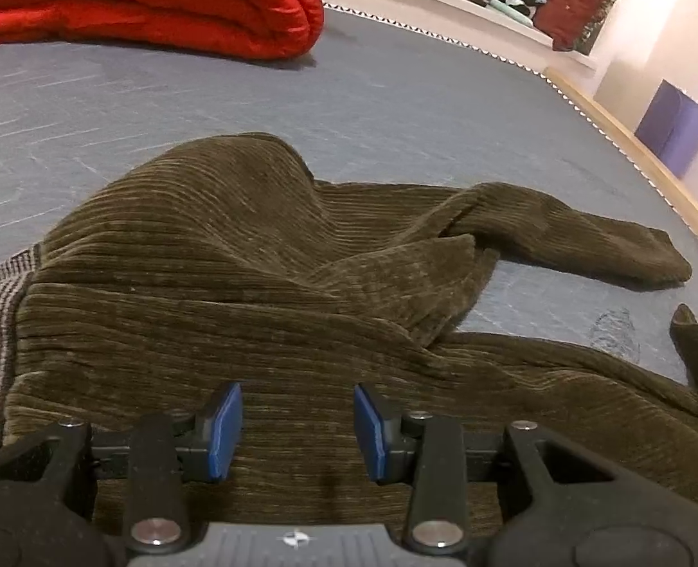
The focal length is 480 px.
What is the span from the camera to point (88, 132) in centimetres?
42.4

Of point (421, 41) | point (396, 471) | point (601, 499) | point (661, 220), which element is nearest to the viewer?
point (601, 499)

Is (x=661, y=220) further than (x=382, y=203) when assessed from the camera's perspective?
Yes

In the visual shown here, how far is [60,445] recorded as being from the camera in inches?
3.01

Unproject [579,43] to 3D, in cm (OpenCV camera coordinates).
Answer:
(72.2, -71.9, 120.1)

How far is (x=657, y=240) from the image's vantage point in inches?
24.13

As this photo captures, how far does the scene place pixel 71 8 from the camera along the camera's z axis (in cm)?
53.4

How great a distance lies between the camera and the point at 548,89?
3.932 feet

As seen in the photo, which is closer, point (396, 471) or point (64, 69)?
point (396, 471)

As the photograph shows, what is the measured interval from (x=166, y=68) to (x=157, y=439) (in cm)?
63.3

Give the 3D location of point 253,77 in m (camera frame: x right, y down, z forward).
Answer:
(-0.132, -0.295, 0.628)

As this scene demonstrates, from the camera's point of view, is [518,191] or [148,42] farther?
[148,42]

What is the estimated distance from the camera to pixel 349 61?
801 mm

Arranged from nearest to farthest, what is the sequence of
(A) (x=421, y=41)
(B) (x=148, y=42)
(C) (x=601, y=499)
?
(C) (x=601, y=499) < (B) (x=148, y=42) < (A) (x=421, y=41)

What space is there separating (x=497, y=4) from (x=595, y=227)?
1.077 m

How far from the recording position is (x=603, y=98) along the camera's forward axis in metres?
1.355

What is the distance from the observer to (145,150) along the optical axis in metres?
0.430

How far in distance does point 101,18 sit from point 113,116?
0.831 ft

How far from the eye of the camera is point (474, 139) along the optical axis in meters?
0.706

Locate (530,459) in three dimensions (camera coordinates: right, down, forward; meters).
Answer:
(0.035, 0.033, 0.083)

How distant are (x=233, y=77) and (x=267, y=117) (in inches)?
4.96

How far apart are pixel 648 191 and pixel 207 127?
34.83 inches

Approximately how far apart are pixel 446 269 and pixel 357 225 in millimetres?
89
